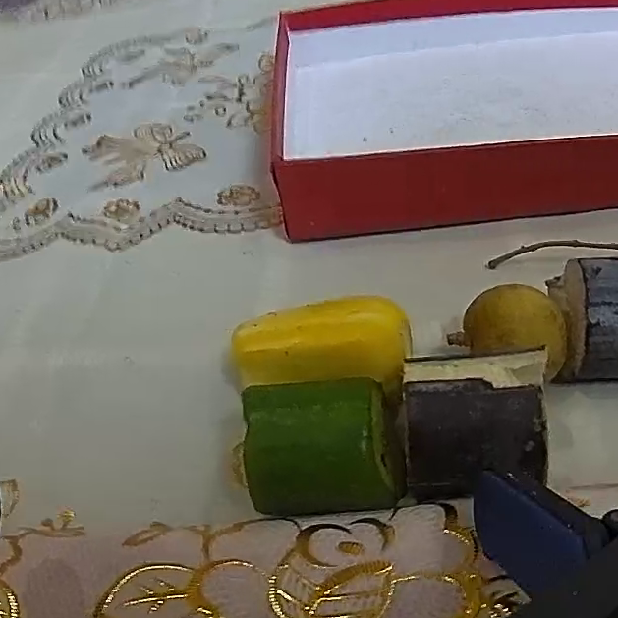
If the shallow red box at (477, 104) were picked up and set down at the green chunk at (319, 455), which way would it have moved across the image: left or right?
Left
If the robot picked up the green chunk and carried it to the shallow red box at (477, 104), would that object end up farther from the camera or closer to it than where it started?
Farther
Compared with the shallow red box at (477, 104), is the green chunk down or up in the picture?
Down
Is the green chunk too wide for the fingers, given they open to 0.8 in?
Yes
